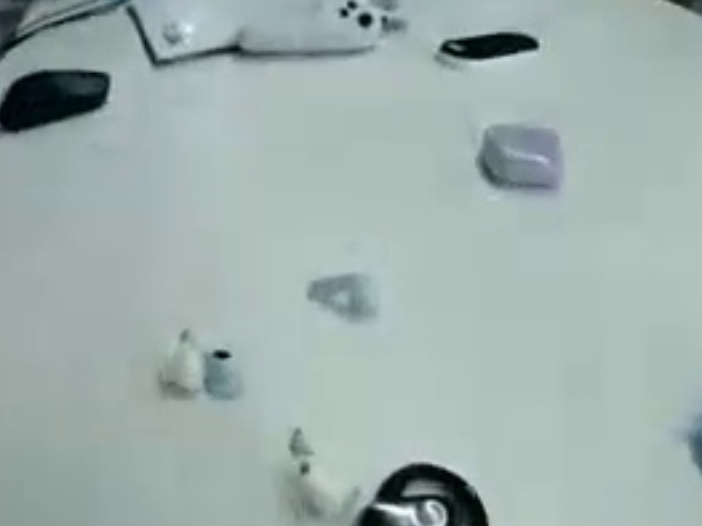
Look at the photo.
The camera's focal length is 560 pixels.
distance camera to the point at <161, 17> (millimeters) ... 578
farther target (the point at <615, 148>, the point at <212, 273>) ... point at <615, 148>
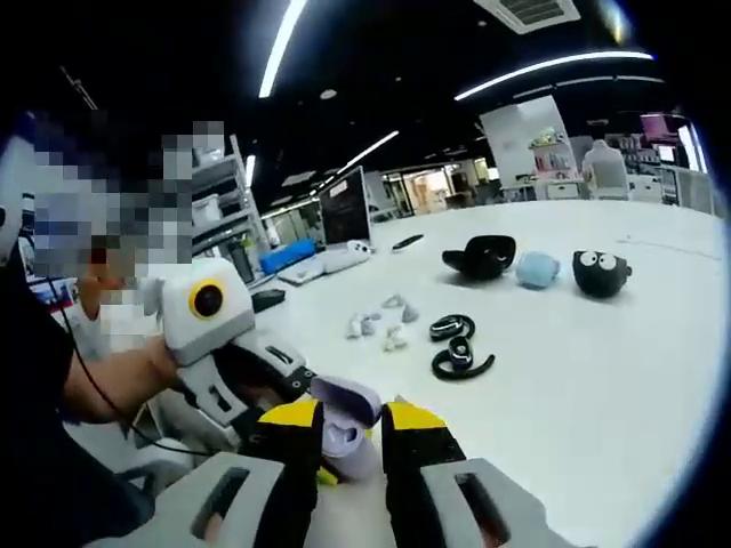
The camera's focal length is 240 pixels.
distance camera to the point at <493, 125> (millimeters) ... 3508
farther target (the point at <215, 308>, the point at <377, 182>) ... point at <377, 182>
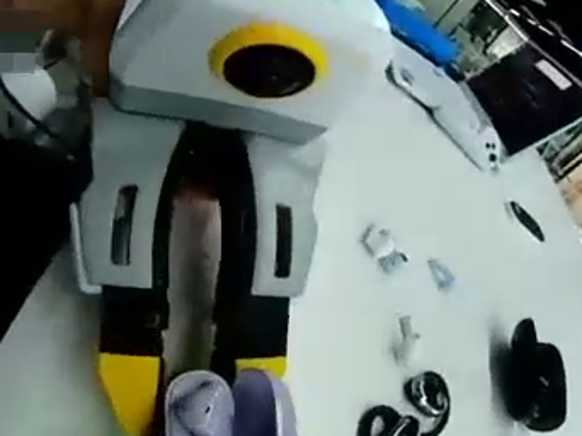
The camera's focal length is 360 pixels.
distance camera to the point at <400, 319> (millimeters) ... 224
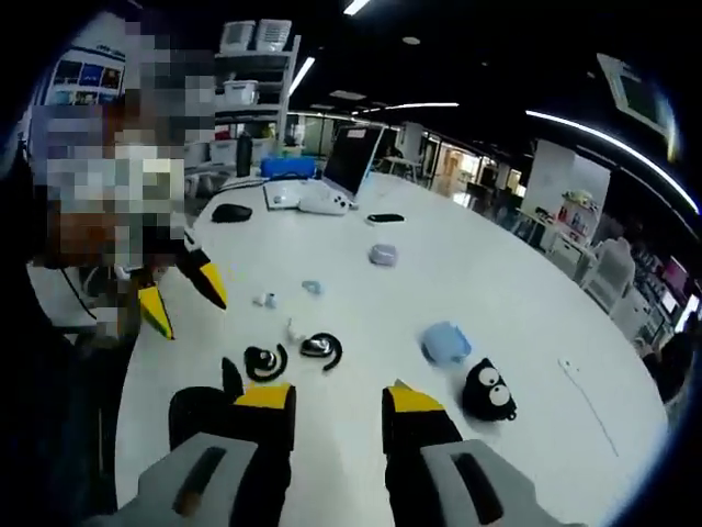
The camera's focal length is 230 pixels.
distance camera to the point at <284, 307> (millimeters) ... 279
